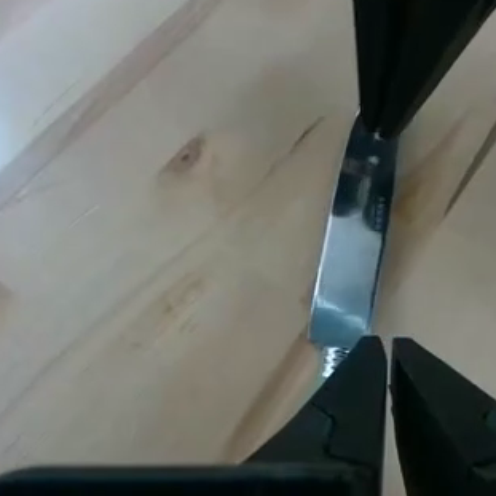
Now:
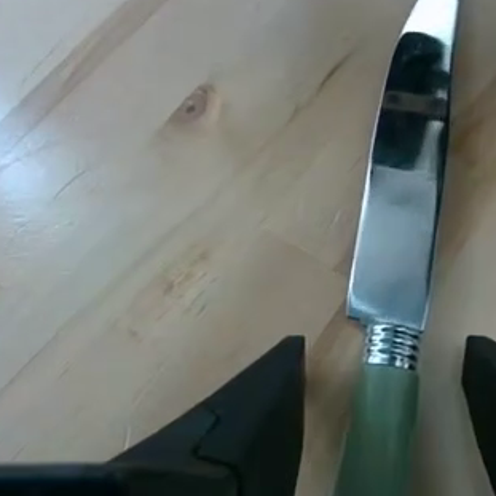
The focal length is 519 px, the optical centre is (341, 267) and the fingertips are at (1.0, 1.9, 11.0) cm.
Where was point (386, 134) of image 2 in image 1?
[343, 192]
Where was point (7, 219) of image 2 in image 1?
[25, 244]
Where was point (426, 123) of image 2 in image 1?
[360, 182]
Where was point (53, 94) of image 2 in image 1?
[63, 136]
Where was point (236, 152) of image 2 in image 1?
[223, 199]
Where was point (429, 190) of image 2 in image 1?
[375, 239]
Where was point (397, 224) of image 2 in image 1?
[349, 268]
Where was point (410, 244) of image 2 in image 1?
[358, 285]
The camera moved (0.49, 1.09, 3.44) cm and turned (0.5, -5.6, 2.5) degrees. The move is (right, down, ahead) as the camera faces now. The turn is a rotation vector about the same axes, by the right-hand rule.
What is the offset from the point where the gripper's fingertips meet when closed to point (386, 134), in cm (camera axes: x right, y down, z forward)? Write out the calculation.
Same point in image 1: (343, 192)
Lens distortion: small
With the camera's turn undone = (343, 192) rotated by (-0.5, 5.6, -2.5) degrees = (391, 195)
Disparity in y = 195 − 134 = 61 px
Pixels from centre = 195 − 267 = -72 px
Depth = (focal length × move down − pixels from centre × move ahead) ÷ disparity = (519 × 1.09 − (-72) × 3.44) ÷ 61 = (565.71 − (-247.68)) ÷ 61 = 813.39 ÷ 61 = 13.3 cm
Right of the camera = (x − centre x) × depth ÷ focal length = (386 − 341) × 13.3 ÷ 519 = 1.2 cm
Down from the camera = (y − centre y) × depth ÷ focal length = (134 − 267) × 13.3 ÷ 519 = -3.4 cm
Offset = (right, down, depth) − fingertips = (1.2, -3.4, 13.3) − (1.0, 1.9, 11.0) = (0.2, -5.3, 2.3) cm
Would the fingertips close on that exact spot? no
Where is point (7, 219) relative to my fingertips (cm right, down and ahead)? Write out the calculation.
Same point in image 1: (25, 244)
Lens distortion: small
With the camera's turn undone = (25, 244) rotated by (-0.5, 5.6, -2.5) degrees = (90, 262)
Disparity in x = 90 − 7 = 83 px
Pixels from centre = 90 − 341 = -251 px
Depth = (focal length × move right − pixels from centre × move ahead) ÷ disparity = (519 × 0.49 − (-251) × 3.44) ÷ 83 = (254.31 − (-863.44)) ÷ 83 = 1117.75 ÷ 83 = 13.5 cm
Right of the camera = (x − centre x) × depth ÷ focal length = (7 − 341) × 13.5 ÷ 519 = -8.7 cm
Down from the camera = (y − centre y) × depth ÷ focal length = (219 − 267) × 13.5 ÷ 519 = -1.2 cm
Offset = (right, down, depth) − fingertips = (-8.7, -1.2, 13.5) − (1.0, 1.9, 11.0) = (-9.7, -3.1, 2.5) cm
Would the fingertips close on that exact spot? no
